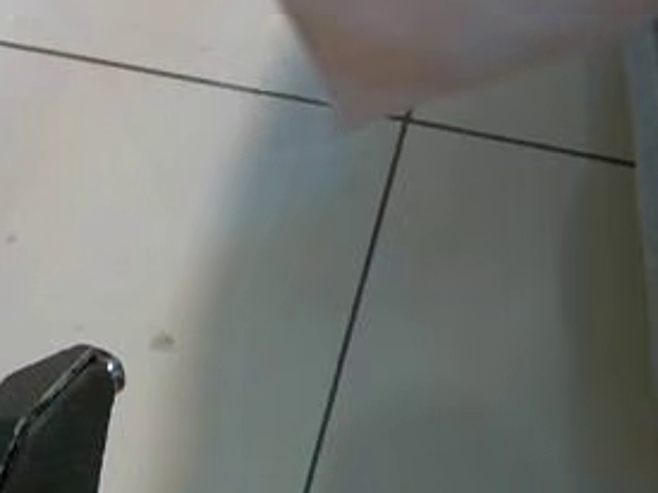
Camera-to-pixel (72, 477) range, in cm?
9.6 cm
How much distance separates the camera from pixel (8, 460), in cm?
8.1 cm
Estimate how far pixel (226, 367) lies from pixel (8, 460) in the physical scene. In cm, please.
50.6 cm
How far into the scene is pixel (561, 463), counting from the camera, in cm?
54.0 cm
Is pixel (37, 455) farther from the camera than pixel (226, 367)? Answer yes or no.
No
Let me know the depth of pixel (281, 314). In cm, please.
59.6 cm
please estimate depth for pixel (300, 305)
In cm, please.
59.8 cm
